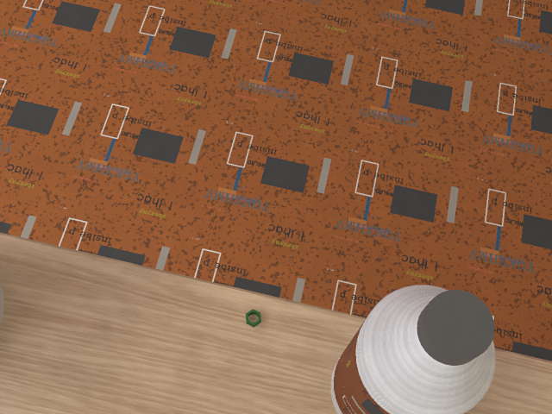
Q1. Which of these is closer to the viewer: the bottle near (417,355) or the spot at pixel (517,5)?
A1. The bottle near (417,355).

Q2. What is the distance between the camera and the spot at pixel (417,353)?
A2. About 312mm.

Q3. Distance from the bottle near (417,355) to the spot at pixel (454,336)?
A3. About 25mm.

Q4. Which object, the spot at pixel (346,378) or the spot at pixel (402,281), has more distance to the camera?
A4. The spot at pixel (402,281).

